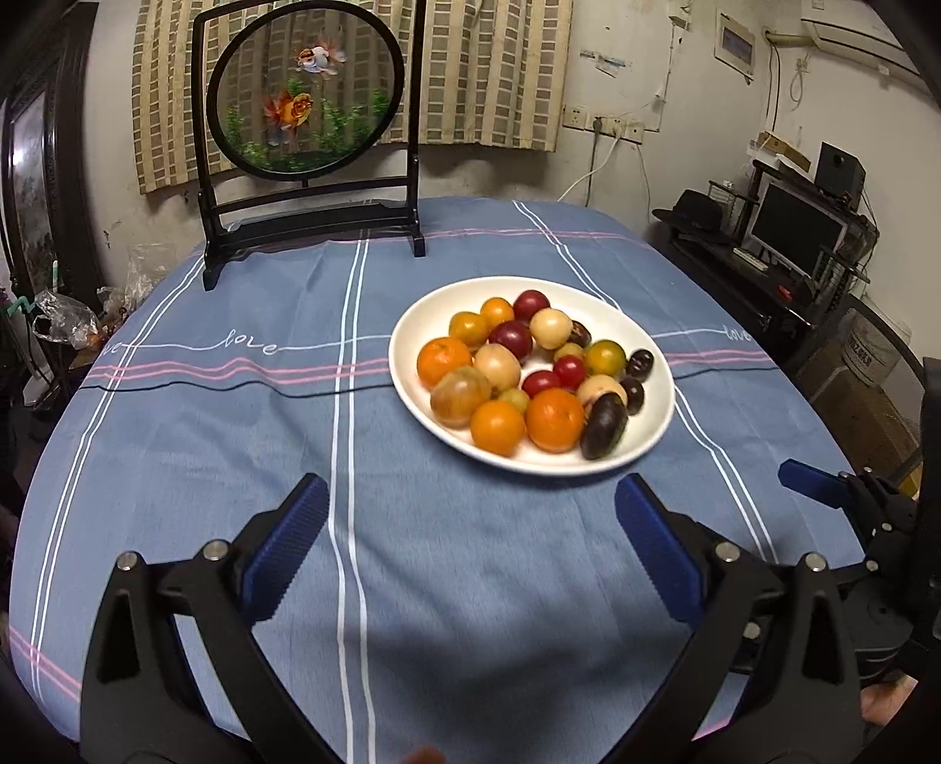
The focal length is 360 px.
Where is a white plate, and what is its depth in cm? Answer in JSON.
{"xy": [638, 430], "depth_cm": 27.1}
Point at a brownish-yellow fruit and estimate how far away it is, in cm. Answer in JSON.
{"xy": [460, 395], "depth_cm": 25.0}
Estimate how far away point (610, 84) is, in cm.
90.1
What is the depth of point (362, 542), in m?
0.201
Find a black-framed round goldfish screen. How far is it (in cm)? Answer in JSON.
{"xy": [306, 106], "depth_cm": 37.9}
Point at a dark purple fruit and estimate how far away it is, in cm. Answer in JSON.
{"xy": [604, 425], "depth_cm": 23.4}
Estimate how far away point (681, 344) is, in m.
0.375
